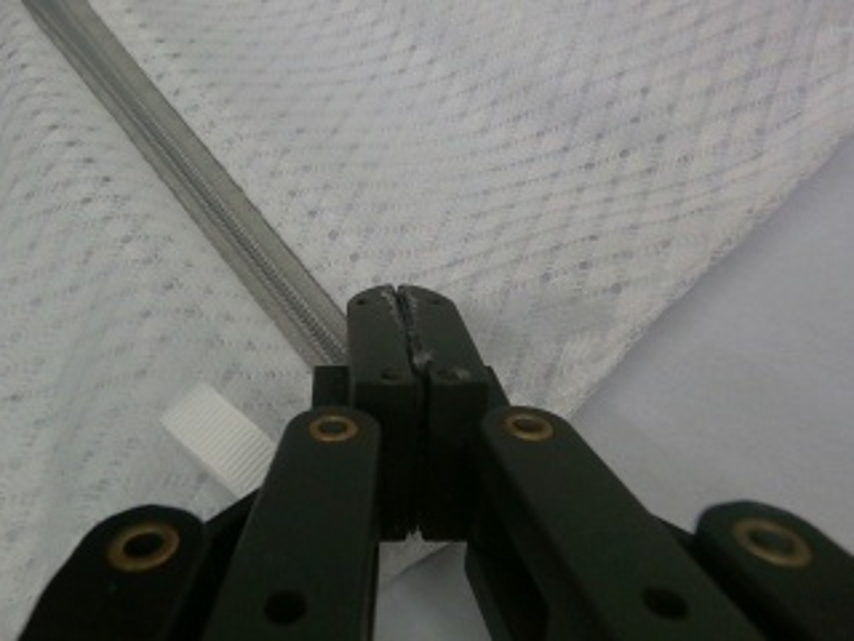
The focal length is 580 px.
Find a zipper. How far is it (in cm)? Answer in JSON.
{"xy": [198, 172], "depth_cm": 14.1}
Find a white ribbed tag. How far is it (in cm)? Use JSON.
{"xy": [217, 431], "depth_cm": 9.5}
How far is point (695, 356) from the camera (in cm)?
10.8
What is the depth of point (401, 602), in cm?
9.1
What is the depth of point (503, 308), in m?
0.11
